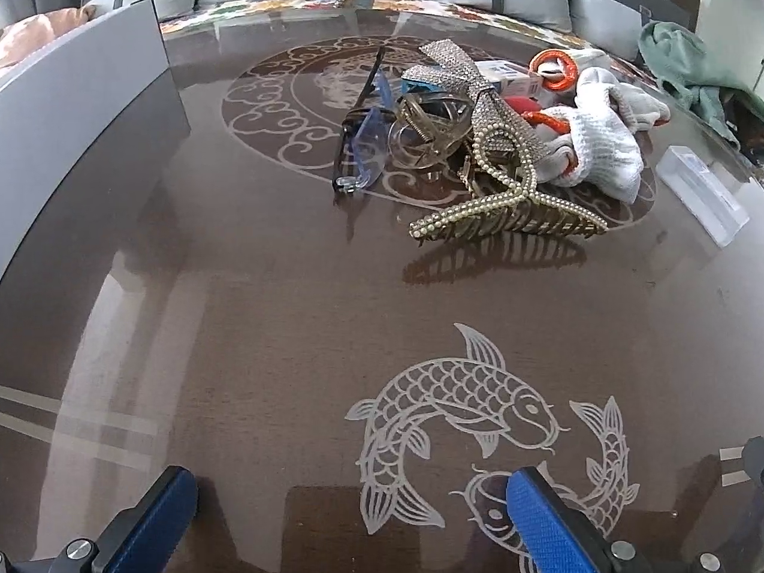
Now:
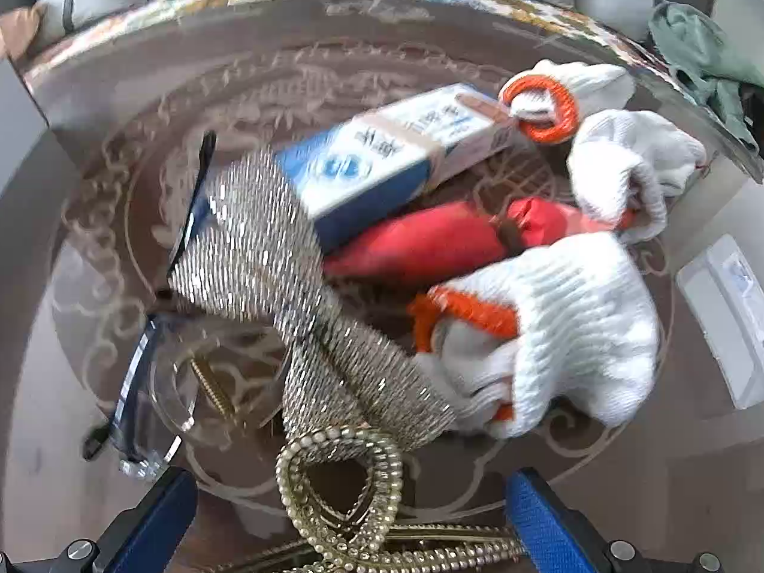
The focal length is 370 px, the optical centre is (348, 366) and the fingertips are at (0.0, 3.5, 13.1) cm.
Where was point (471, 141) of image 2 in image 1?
[519, 82]
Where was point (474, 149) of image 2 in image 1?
[520, 88]
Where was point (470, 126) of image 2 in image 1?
[517, 75]
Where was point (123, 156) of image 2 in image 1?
[271, 74]
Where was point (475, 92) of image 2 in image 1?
[514, 64]
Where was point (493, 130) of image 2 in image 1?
[529, 80]
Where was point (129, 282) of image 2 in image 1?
[312, 120]
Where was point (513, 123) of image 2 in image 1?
[540, 79]
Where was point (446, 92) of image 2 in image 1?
[498, 61]
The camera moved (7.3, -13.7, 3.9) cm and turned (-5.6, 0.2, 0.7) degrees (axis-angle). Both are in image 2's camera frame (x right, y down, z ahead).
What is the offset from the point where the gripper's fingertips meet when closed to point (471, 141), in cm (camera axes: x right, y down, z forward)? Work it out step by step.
In image 1: (519, 82)
Lens distortion: too large to triangulate
Depth: about 13.8 cm
Right of the camera: about 5.6 cm
Down from the camera: about -10.2 cm
Offset = (right, down, depth) - fingertips = (5.6, -10.2, 13.8) - (0.0, 3.5, 13.1) = (5.6, -13.7, 0.7) cm
If I closed now, would that point be between the fingertips? no
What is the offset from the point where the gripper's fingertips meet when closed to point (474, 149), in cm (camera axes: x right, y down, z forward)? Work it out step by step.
In image 1: (520, 88)
Lens distortion: too large to triangulate
Depth: about 14.5 cm
Right of the camera: about 5.9 cm
Down from the camera: about -10.2 cm
Offset = (right, down, depth) - fingertips = (5.9, -10.2, 14.5) - (0.0, 3.5, 13.1) = (5.9, -13.7, 1.4) cm
If I closed now, would that point be between the fingertips? no
